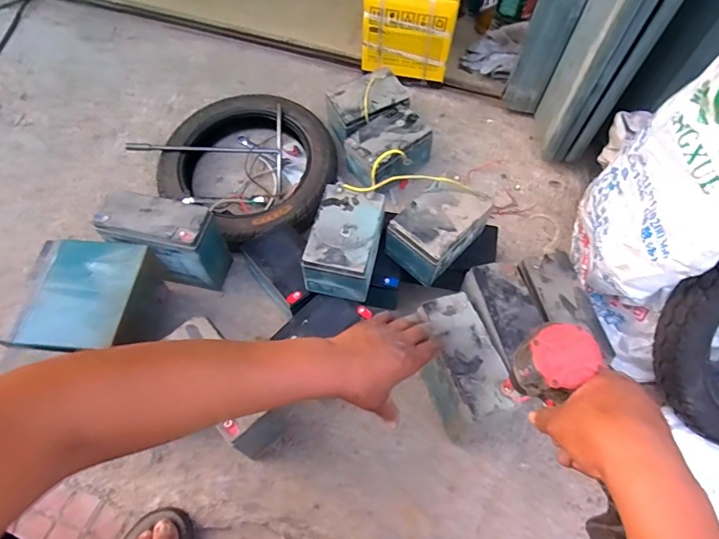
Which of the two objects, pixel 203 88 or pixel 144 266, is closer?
pixel 144 266

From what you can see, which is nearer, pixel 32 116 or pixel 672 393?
pixel 672 393

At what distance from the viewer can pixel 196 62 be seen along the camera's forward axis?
1.091 metres

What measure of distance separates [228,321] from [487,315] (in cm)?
44.4

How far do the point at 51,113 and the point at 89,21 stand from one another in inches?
11.84

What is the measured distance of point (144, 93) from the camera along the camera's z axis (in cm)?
108.5

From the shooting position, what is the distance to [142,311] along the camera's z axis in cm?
72.8

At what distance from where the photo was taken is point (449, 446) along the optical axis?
27.92 inches

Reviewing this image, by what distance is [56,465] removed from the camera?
0.280 meters

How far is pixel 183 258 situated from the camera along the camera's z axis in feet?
2.459

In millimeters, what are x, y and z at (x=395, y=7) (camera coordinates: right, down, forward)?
(74, -542, 924)

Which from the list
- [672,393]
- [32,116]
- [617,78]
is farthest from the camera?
[32,116]

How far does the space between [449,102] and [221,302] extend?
68.0cm

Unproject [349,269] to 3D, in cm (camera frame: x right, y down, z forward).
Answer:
(-1.5, 0.0, 64.8)

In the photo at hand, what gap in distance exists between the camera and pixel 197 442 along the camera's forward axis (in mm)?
698

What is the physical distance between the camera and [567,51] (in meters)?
0.875

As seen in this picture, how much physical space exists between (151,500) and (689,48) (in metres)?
1.129

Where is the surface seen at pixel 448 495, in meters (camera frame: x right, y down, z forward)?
(0.135, 0.342, 0.676)

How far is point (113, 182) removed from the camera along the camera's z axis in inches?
37.51

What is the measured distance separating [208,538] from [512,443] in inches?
19.30

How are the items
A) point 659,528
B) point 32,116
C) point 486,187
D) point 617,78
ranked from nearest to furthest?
point 659,528
point 617,78
point 486,187
point 32,116

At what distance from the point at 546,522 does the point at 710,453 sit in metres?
0.319

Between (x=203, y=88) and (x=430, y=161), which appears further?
(x=203, y=88)
